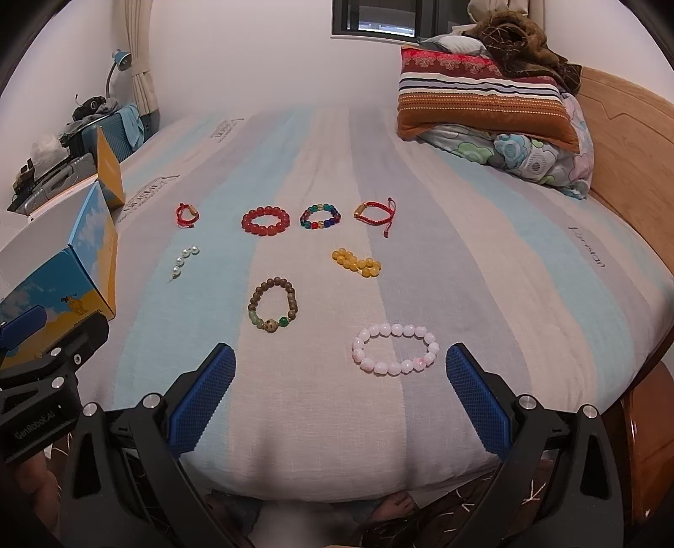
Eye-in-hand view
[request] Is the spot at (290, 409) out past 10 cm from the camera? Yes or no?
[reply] yes
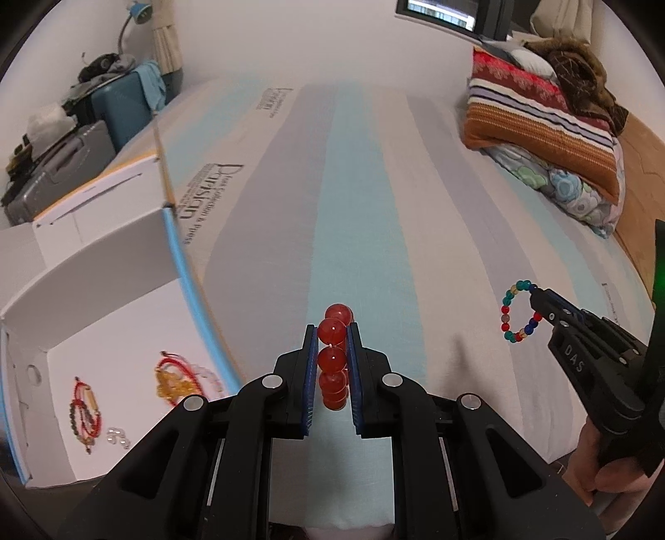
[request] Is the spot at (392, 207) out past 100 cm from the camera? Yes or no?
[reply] no
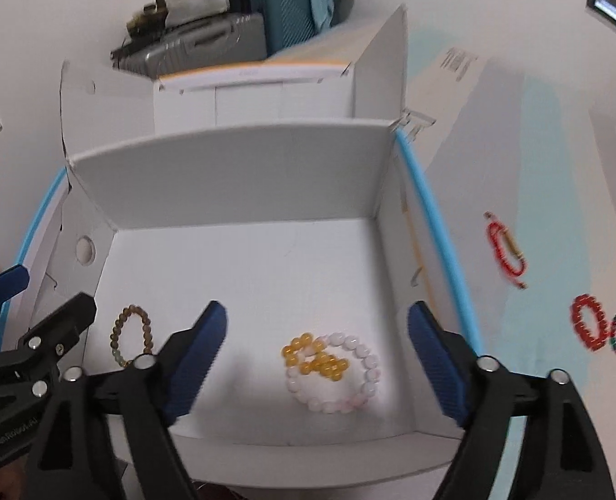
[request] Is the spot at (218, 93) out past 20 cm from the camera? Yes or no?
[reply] yes
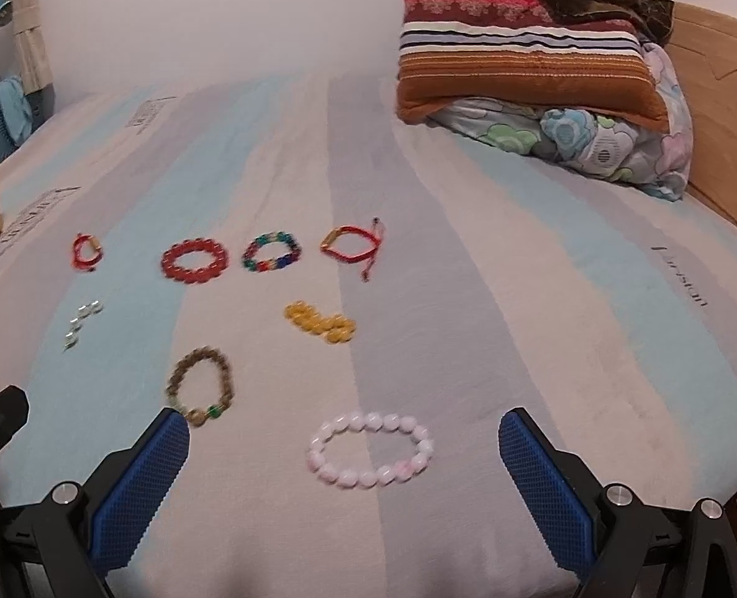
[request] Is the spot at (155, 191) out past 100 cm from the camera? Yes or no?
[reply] no
